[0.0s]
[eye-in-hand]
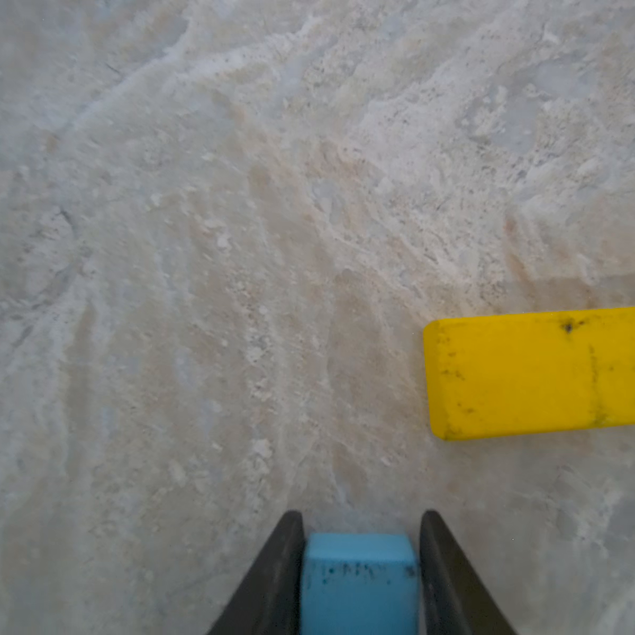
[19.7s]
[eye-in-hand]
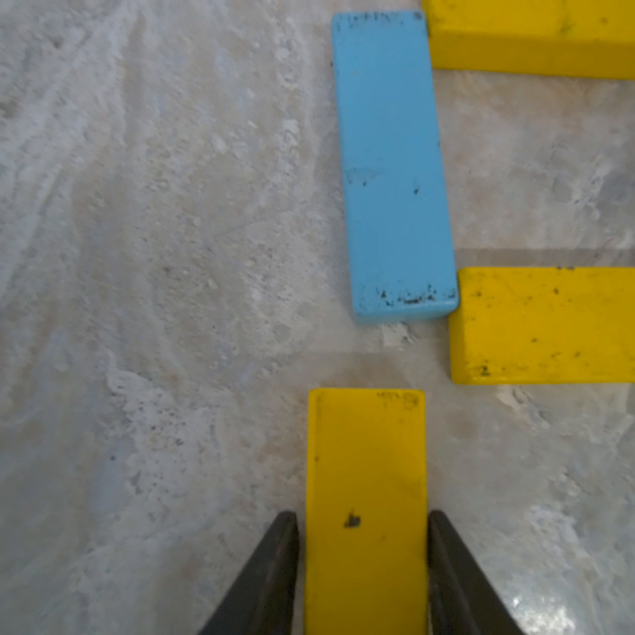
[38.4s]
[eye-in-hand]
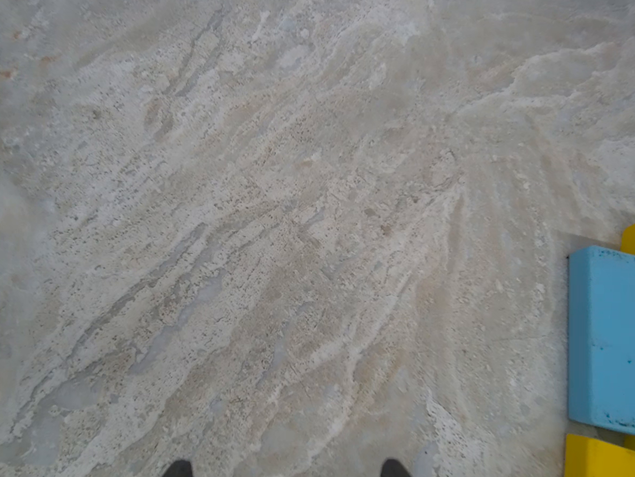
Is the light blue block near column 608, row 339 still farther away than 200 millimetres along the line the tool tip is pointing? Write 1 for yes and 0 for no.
0
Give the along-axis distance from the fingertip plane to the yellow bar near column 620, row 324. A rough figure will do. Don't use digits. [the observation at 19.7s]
Twenty-three millimetres
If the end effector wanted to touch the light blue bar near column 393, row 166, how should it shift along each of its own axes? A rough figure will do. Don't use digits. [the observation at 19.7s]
Right eight millimetres, up eighty millimetres, forward forty-six millimetres
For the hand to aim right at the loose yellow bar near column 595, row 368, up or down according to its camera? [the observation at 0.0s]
Up
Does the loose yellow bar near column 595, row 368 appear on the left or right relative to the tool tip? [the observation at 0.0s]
Right
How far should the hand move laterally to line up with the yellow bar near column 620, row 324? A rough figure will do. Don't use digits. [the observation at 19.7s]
Right sixty-nine millimetres
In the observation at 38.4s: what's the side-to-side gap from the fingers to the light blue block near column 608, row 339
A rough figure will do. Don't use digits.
Right one hundred sixty-three millimetres
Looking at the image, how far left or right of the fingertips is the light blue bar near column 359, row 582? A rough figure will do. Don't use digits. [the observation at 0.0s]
Left one millimetre
